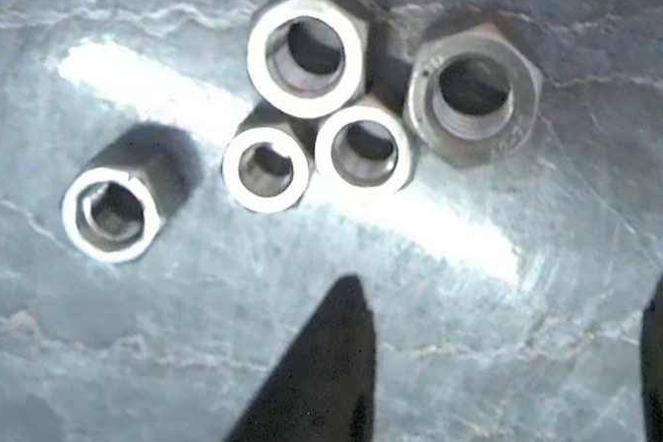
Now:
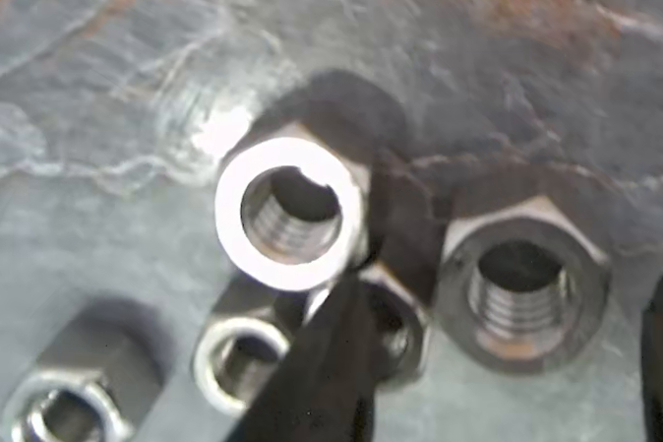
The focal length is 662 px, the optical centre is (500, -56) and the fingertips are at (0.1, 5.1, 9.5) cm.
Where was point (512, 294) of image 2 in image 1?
[471, 117]
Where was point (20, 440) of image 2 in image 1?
[72, 225]
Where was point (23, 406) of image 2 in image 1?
[76, 196]
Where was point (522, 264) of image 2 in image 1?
[478, 94]
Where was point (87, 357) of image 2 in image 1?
[129, 161]
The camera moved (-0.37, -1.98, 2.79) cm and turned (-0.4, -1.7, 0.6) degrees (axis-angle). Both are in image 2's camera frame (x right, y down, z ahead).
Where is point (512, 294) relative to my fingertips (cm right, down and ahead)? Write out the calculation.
In image 1: (471, 117)
Lens distortion: small
With the camera's turn undone = (471, 117) rotated by (0.4, 1.7, -0.6) degrees = (492, 112)
Shift in y = 112 - 294 = -182 px
Pixels from centre = 112 - (-56) = 168 px
Depth = (focal length * move down - pixels from centre * move ahead) / shift = (662 * (-1.98) - 168 * 2.79) / (-182) = (-1310.76 - 468.72) / (-182) = -1779.48 / (-182) = 9.8 cm
Right of the camera ~ 0.2 cm
Down from the camera ~ 4.8 cm
Offset = (right, down, depth) - fingertips = (0.2, 4.8, 9.8) - (0.1, 5.1, 9.5) = (0.1, -0.3, 0.3) cm
If I closed now, would that point be between the fingertips? yes
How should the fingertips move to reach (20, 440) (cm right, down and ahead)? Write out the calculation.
In image 1: (72, 225)
Lens distortion: small
With the camera's turn undone = (72, 225) rotated by (0.4, 1.7, -0.6) degrees = (103, 219)
Shift in y = 219 - 440 = -221 px
Pixels from centre = 219 - (-56) = 275 px
Depth = (focal length * move down - pixels from centre * move ahead) / shift = (662 * (-1.98) - 275 * 2.79) / (-221) = (-1310.76 - 767.25) / (-221) = -2078.01 / (-221) = 9.4 cm
Right of the camera ~ -6.9 cm
Down from the camera ~ 6.6 cm
Offset = (right, down, depth) - fingertips = (-6.9, 6.6, 9.4) - (0.1, 5.1, 9.5) = (-7.0, 1.5, -0.1) cm
If I closed now, would that point be between the fingertips? no
